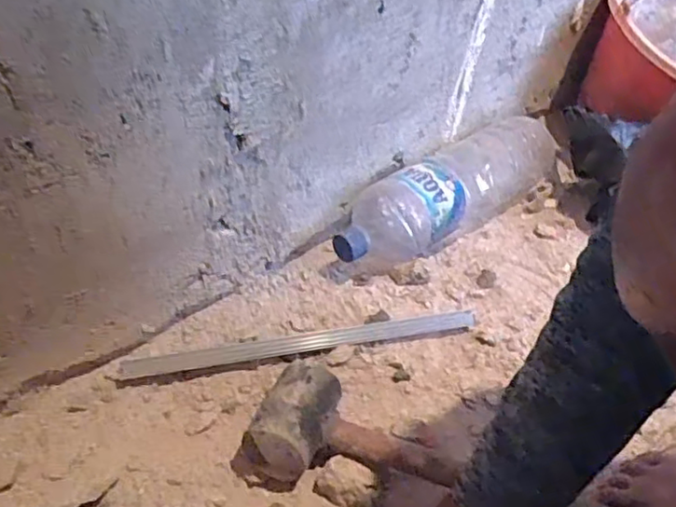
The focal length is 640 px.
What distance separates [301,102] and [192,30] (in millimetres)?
135

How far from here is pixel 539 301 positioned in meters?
0.66

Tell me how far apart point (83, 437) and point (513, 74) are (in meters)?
0.62

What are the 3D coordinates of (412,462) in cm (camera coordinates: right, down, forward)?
(5.5, 15.4, 47.3)

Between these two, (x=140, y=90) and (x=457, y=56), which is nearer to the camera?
(x=140, y=90)

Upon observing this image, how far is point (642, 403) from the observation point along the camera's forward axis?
0.35m

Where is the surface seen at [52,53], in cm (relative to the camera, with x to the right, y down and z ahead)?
(-16.4, -11.5, 37.2)

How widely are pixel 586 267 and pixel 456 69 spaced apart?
1.268 ft

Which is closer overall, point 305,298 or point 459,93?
point 305,298

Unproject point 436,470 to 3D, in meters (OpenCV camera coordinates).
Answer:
(0.072, 0.158, 0.470)

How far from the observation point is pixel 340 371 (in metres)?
0.57

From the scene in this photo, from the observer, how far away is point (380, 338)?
1.950 feet

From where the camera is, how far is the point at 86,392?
533 mm

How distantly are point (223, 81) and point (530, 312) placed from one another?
376 mm

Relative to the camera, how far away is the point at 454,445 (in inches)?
20.36

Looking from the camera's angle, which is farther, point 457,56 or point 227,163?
point 457,56

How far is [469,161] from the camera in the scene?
721 millimetres

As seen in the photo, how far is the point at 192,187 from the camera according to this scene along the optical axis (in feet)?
1.66

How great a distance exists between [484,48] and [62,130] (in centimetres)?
47.5

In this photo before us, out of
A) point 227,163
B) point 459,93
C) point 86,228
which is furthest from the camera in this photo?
point 459,93

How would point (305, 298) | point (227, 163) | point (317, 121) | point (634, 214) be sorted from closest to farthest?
1. point (634, 214)
2. point (227, 163)
3. point (317, 121)
4. point (305, 298)

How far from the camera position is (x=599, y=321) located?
0.35 metres

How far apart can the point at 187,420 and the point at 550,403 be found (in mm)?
304
